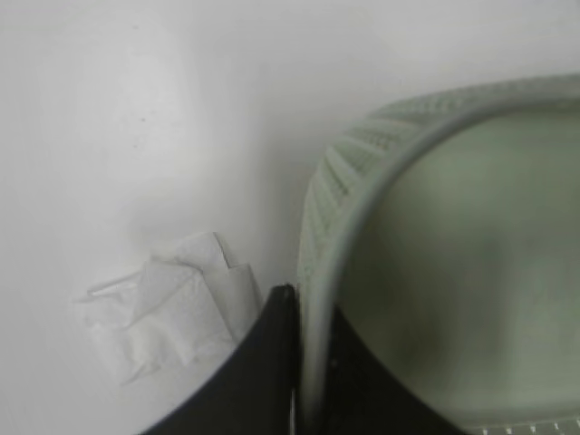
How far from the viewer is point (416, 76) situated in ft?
0.628

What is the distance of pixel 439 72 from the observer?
0.631 feet

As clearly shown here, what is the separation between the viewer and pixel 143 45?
175mm

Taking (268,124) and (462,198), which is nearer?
(462,198)

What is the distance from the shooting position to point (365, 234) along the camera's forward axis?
15.8cm

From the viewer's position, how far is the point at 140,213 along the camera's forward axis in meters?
0.189

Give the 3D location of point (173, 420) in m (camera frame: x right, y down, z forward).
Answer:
(-0.017, 0.031, 0.064)

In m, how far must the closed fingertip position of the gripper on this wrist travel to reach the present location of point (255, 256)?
0.082

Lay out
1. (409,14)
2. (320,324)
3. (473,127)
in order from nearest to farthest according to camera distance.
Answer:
1. (320,324)
2. (473,127)
3. (409,14)

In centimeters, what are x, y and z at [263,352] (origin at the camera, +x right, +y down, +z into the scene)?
(-0.6, 2.8, 8.5)

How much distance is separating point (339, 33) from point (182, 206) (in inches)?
3.83

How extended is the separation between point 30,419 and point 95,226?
9.6cm

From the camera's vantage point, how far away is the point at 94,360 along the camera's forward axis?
20.0 centimetres

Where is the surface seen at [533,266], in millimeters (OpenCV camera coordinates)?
(92, 24, 171)

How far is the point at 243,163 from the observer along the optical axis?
7.48 inches

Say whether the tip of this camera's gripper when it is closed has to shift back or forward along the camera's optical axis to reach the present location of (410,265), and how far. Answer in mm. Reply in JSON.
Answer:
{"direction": "forward", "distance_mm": 43}

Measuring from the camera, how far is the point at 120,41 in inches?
6.85

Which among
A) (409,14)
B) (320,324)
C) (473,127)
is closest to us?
(320,324)

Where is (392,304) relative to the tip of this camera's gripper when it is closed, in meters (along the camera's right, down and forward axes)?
(0.035, 0.005, 0.045)

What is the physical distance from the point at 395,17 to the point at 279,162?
77 millimetres

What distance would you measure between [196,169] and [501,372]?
14.9 centimetres

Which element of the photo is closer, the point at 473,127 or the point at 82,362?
the point at 473,127

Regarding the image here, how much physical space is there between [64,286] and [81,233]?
25mm

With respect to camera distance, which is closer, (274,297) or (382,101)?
(274,297)

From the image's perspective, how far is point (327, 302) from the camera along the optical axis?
107 millimetres

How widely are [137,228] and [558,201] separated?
0.548 feet

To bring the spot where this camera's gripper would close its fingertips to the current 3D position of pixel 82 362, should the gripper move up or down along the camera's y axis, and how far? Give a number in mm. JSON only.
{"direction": "down", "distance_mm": 38}
